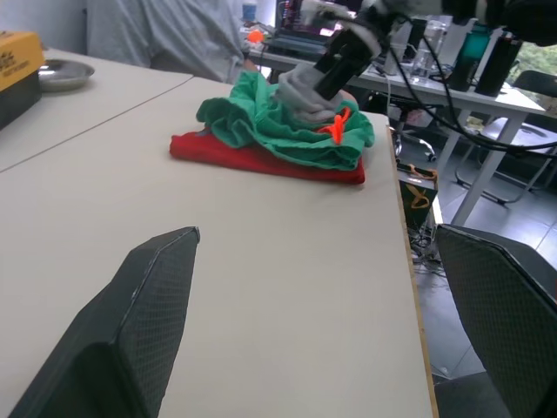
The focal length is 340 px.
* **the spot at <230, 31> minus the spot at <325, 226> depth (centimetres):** 60.8
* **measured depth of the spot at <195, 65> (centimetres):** 89.7
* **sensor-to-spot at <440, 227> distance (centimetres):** 9.9
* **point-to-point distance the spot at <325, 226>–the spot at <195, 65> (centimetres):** 73.6
